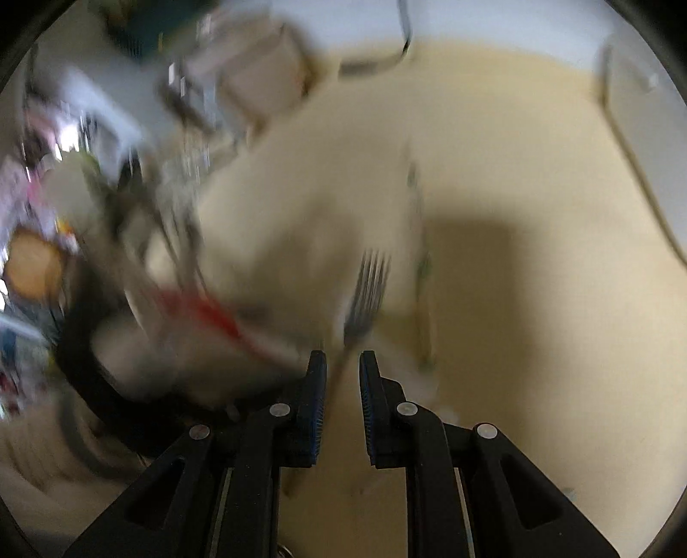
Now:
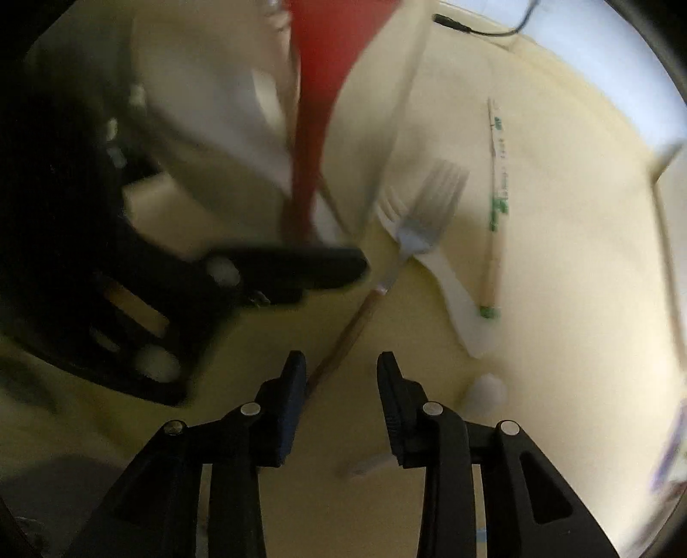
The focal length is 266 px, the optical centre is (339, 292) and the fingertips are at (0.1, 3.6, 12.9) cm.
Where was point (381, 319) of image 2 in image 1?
[345, 391]
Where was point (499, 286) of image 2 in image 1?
[433, 338]
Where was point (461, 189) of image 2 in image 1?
[386, 273]
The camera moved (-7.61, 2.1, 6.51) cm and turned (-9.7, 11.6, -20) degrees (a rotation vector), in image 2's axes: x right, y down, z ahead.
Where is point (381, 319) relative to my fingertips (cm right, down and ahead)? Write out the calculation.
Same point in image 1: (345, 391)
Lens distortion: small
Without the rotation = (345, 391) rotated by (9.7, -11.6, 20) degrees = (266, 332)
Parallax in x = 266 - 381 = -115 px
Pixels from centre = 266 - 339 = -73 px
Depth = (focal length · move right - pixels from centre · move ahead) / parallax = (266 · (-7.61) - (-73) · 6.51) / (-115) = (-2024.26 - (-475.23)) / (-115) = -1549.03 / (-115) = 13.5 cm
Right of the camera = (x - centre x) · depth / focal length = (381 - 339) · 13.5 / 266 = 2.1 cm
Down from the camera = (y - centre y) · depth / focal length = (319 - 292) · 13.5 / 266 = 1.4 cm
Offset = (right, down, depth) - fingertips = (2.1, 1.4, 13.5) - (0.1, 3.6, 12.9) = (2.0, -2.2, 0.6) cm
Would closing now pinch that exact spot? no
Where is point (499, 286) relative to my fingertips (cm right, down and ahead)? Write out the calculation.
Same point in image 1: (433, 338)
Lens distortion: too large to triangulate
Depth ≈ 14.0 cm
Right of the camera ≈ 9.6 cm
Down from the camera ≈ -0.4 cm
Offset = (right, down, depth) - fingertips = (9.6, -0.4, 14.0) - (0.1, 3.6, 12.9) = (9.5, -4.0, 1.1) cm
Would closing now pinch that exact spot? no
